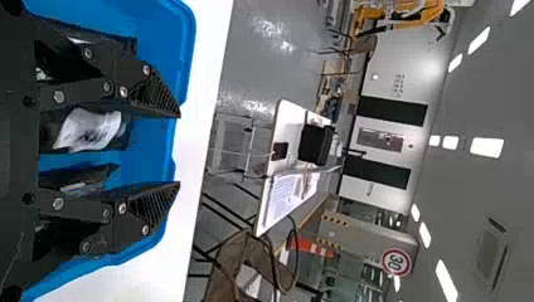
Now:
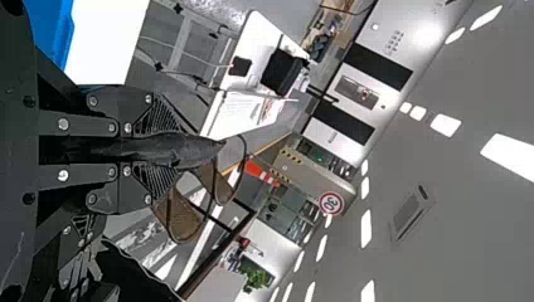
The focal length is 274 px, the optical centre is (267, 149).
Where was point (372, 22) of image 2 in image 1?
[371, 74]
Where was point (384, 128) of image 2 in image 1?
[421, 167]
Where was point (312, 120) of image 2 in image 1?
[344, 177]
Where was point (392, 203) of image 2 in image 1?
[464, 245]
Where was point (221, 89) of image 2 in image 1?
[268, 176]
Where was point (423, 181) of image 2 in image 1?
[492, 214]
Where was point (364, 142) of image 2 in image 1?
[405, 186]
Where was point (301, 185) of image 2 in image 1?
[354, 249]
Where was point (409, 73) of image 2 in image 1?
[425, 107]
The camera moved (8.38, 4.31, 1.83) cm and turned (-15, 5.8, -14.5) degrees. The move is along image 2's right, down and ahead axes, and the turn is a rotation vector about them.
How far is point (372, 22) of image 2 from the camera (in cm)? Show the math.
Same point in image 1: (371, 74)
Lens distortion: small
Corrected for the turn = (371, 74) rotated by (15, -5.8, 14.5) degrees = (375, 23)
Parallax in x = 375 − 372 = 3 px, too small to triangulate
Depth by eye ≈ 819.8 cm
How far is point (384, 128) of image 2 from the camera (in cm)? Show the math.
Same point in image 1: (421, 167)
Lens distortion: small
Corrected for the turn = (421, 167) rotated by (15, -5.8, 14.5) degrees = (386, 129)
Parallax in x = 386 − 384 = 2 px, too small to triangulate
Depth by eye ≈ 878.2 cm
